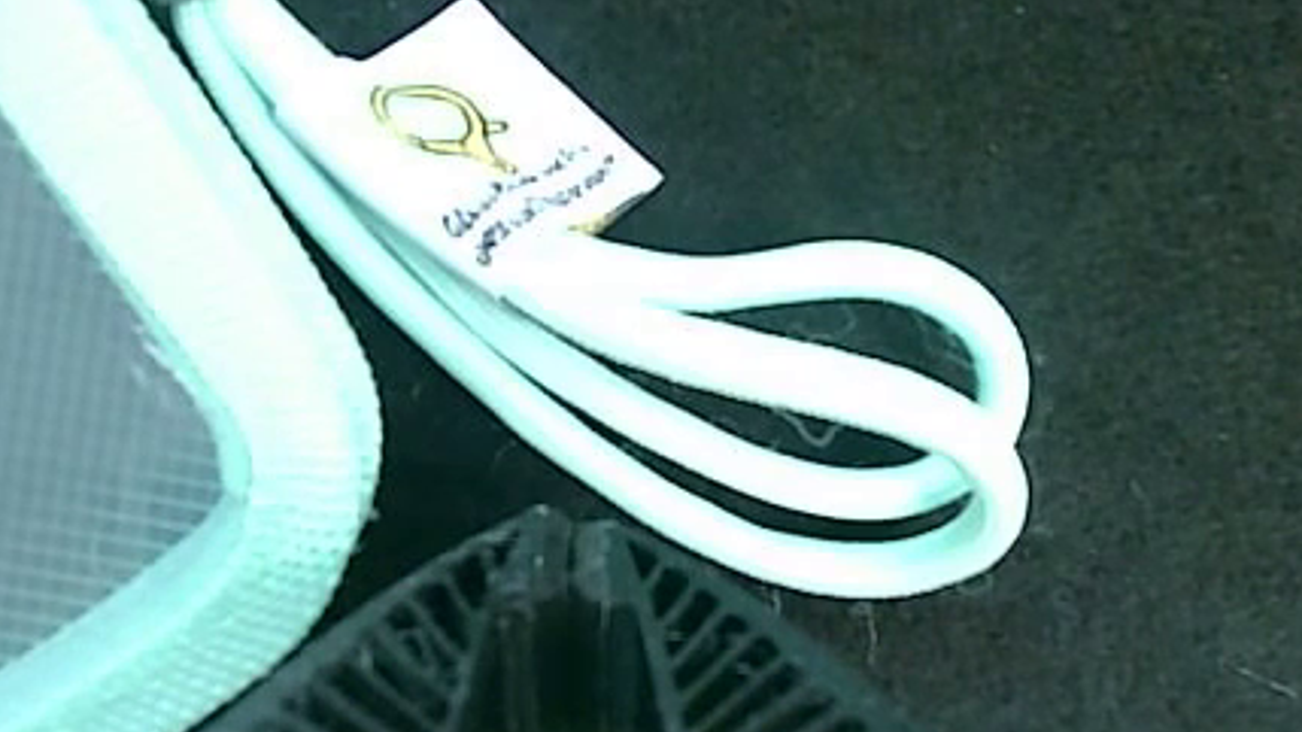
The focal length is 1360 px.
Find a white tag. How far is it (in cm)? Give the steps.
Location: (453, 132)
Edges: (374, 59), (561, 233)
Apparent span = sqrt((561 - 374)^2 + (233 - 59)^2) = 255 px
Actual span: about 2.7 cm
Distance from the camera = focal length * actual span / apparent span = 1360 * 2.7 / 255 = 14.4 cm
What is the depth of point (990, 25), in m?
0.156
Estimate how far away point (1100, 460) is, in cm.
14.9
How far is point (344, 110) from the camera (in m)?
0.133
